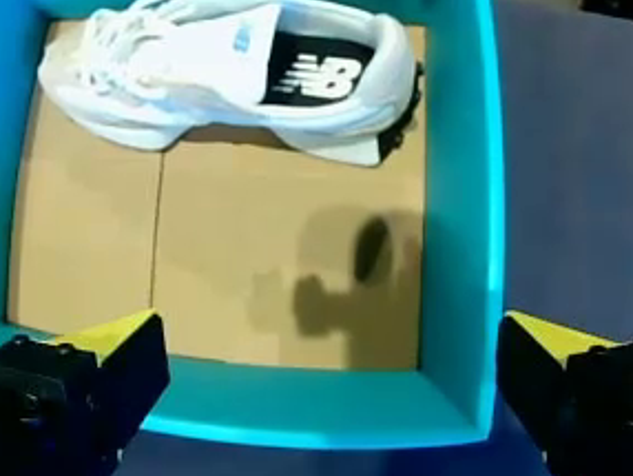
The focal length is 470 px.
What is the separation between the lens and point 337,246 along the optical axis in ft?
1.16

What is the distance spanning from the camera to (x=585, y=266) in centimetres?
35.7

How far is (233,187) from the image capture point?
0.36 meters

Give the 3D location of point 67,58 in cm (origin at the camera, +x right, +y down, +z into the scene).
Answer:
(-18.6, -12.3, 29.0)

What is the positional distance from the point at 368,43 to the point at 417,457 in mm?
324

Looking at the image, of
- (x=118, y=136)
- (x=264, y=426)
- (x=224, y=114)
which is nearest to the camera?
(x=264, y=426)

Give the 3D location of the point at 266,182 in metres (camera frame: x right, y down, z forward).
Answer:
(-0.038, -0.042, 0.356)

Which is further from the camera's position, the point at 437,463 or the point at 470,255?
the point at 437,463

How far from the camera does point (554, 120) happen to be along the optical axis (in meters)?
0.36

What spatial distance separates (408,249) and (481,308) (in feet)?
0.43

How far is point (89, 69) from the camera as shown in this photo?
0.28 metres

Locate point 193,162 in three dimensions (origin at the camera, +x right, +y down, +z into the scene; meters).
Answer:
(-0.097, -0.057, 0.357)

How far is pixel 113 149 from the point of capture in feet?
1.17

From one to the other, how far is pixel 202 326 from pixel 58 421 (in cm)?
28.5

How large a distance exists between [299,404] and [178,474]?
176 mm

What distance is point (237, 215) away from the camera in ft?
1.17

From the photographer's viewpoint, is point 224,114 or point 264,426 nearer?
point 264,426

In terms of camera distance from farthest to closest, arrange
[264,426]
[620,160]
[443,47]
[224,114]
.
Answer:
[620,160], [443,47], [224,114], [264,426]

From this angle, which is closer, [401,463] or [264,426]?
[264,426]

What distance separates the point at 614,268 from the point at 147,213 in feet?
1.32

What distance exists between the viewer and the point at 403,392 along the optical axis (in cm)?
28.8

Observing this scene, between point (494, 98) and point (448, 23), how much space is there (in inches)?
3.80

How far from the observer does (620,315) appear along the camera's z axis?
0.35 meters
